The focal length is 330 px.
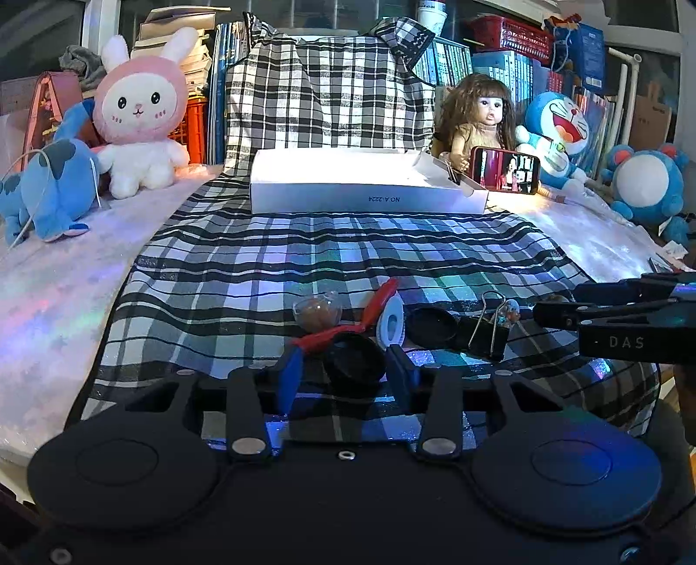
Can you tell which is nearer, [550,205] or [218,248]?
[218,248]

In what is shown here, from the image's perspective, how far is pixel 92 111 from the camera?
1.138ft

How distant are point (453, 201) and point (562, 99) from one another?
19.15 inches

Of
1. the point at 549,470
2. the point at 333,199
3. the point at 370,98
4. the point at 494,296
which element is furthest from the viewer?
the point at 370,98

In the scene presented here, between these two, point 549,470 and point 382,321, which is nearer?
point 549,470

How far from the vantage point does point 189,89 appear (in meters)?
0.463

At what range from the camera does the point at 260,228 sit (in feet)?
1.032

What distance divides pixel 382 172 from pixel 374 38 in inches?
11.78

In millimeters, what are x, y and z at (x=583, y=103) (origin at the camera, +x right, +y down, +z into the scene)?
(619, -443, 592)

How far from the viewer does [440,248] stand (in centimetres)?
30.3

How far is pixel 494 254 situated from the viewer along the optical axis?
31.0 cm

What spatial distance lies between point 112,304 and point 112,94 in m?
0.367

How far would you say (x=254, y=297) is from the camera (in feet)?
0.731

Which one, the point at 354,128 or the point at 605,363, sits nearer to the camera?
the point at 605,363

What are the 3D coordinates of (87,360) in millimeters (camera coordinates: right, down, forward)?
(-164, 55, 152)

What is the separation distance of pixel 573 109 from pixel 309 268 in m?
0.710

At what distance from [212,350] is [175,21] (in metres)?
0.660

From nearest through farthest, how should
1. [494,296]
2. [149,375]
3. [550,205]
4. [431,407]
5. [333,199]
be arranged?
[431,407], [149,375], [494,296], [333,199], [550,205]

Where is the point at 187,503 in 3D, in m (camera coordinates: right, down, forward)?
(-0.027, 0.039, 0.040)

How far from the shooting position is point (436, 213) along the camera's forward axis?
0.390 metres

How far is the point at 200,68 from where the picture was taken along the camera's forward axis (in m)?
0.460

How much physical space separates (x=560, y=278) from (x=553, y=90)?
0.697 meters

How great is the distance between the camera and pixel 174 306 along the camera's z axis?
0.205m
